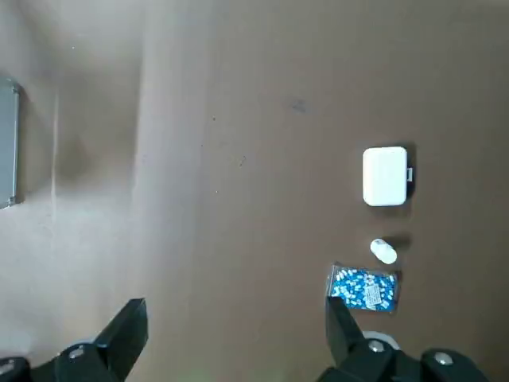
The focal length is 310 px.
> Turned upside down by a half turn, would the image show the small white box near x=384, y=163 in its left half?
yes
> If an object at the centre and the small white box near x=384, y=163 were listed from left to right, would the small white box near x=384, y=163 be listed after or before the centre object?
after
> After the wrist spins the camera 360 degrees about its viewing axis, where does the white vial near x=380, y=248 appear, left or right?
right
